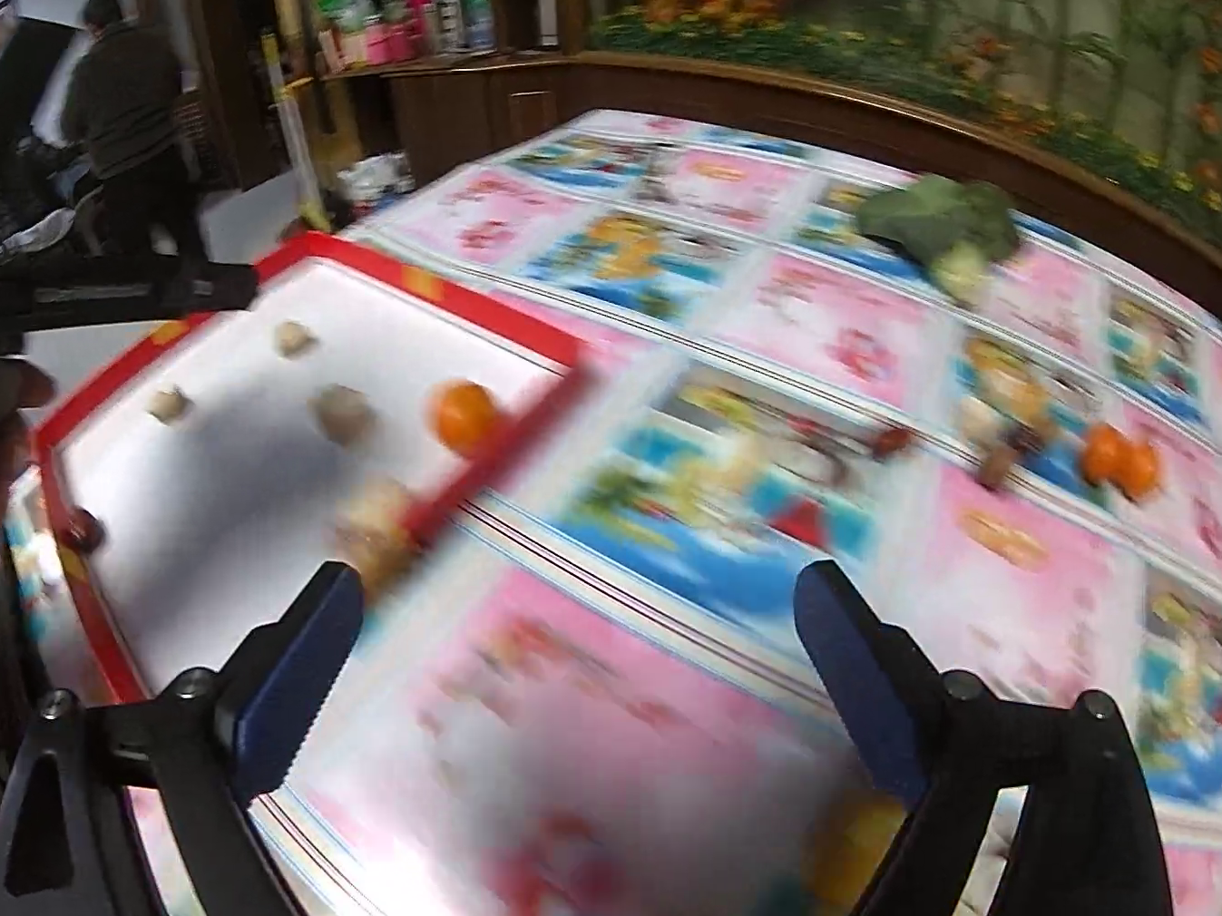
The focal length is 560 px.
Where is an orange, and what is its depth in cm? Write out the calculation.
Location: (463, 412)
Endpoints: (442, 385), (484, 445)
Apparent size = √((484 - 442)² + (445 - 385)²) = 73 px
True size ≈ 3.2 cm
Distance from the camera = focal length × true size / apparent size = 560 × 3.2 / 73 = 24.5 cm
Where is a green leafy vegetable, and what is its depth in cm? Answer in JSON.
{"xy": [942, 228], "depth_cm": 30.5}
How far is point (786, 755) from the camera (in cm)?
14.4
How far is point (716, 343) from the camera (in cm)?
29.1
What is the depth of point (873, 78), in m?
0.887
